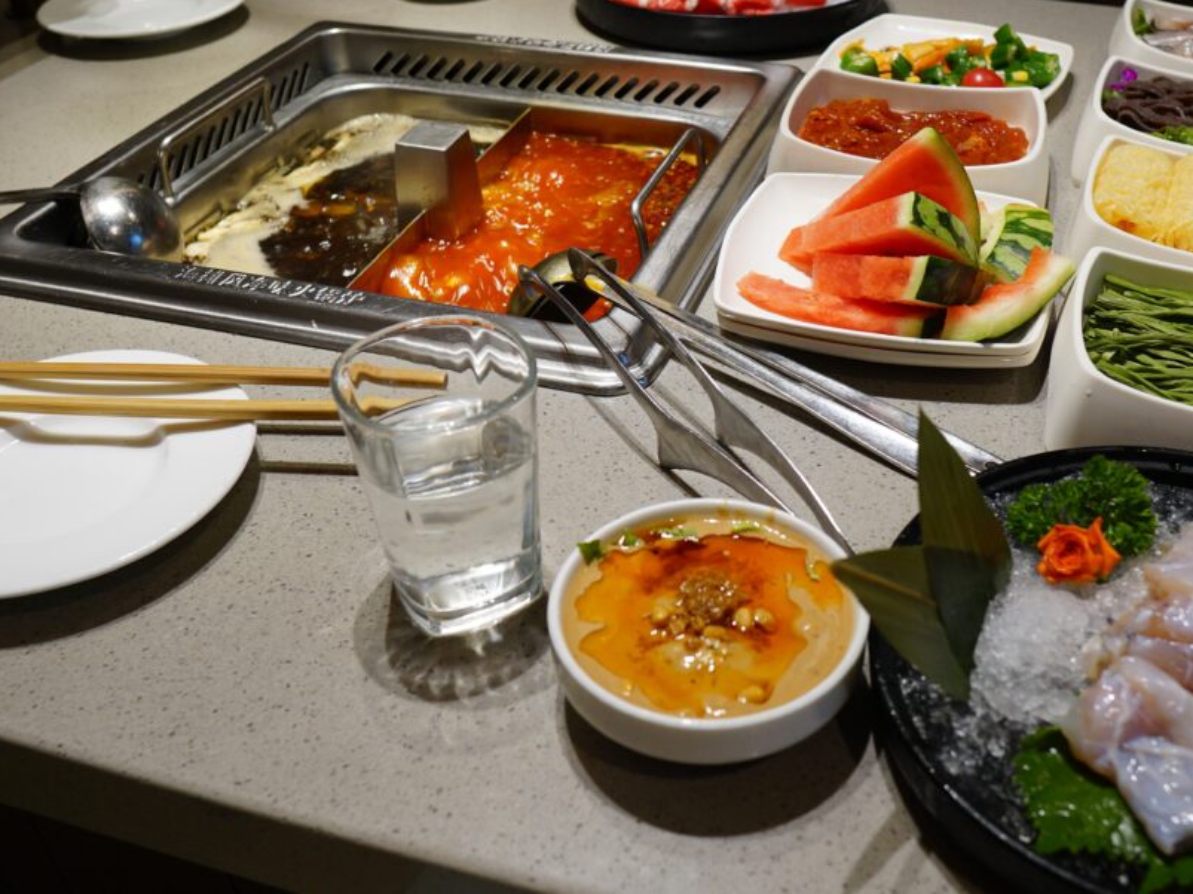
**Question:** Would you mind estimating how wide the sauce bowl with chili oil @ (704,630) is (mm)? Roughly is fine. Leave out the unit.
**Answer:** 107

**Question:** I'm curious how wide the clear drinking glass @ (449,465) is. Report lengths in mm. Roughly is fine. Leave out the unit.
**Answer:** 60

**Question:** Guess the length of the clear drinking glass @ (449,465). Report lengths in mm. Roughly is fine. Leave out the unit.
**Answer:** 108

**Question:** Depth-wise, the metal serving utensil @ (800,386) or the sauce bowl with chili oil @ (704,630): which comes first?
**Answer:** sauce bowl with chili oil

